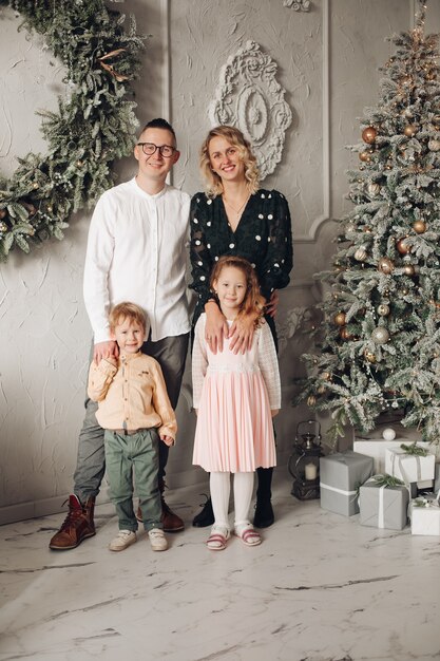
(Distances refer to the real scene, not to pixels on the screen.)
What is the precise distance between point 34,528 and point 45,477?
9.5 inches

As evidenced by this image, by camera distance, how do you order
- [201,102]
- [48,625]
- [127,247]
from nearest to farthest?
[48,625], [127,247], [201,102]

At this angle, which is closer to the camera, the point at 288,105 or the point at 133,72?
the point at 133,72

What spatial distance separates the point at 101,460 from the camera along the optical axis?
10.4 ft

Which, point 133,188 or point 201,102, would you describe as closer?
point 133,188

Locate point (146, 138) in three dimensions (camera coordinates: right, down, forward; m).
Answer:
(-0.28, -0.73, 3.00)

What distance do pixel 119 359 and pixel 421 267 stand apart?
1319mm

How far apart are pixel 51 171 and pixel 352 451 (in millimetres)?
1776

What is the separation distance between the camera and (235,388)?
9.91ft

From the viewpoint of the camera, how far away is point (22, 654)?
7.35ft

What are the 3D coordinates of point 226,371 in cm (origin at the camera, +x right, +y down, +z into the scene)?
(2, 16, 304)

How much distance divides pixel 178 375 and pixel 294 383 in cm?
99

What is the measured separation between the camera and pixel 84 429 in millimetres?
3154

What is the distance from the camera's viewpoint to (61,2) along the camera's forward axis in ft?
10.1

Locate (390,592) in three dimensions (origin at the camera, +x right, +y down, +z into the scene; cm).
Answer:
(56, 86, 260)

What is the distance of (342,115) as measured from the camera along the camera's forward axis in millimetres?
4246

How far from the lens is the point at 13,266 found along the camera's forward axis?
10.6 ft

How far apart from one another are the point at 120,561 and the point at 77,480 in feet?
1.39

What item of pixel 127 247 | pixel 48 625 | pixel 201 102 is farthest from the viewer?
pixel 201 102

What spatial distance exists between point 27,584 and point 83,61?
1.99m

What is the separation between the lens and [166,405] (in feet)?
9.91

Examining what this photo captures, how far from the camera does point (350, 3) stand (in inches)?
167

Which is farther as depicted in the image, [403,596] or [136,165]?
[136,165]
